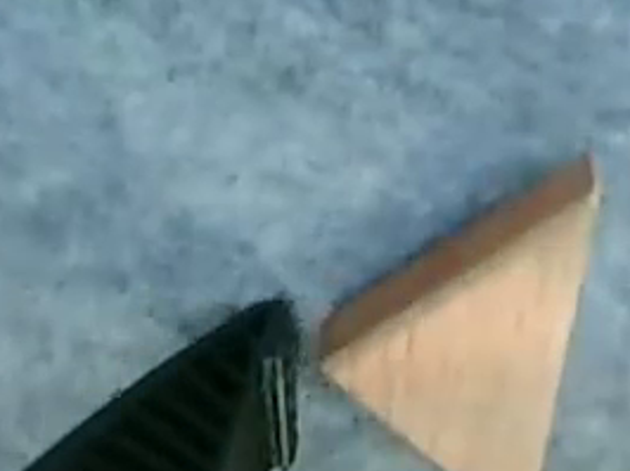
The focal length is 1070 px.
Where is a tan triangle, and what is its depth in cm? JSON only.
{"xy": [451, 346], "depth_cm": 10.9}
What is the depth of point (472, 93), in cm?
10.0
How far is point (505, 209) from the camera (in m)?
0.106
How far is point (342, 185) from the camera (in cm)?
10.6
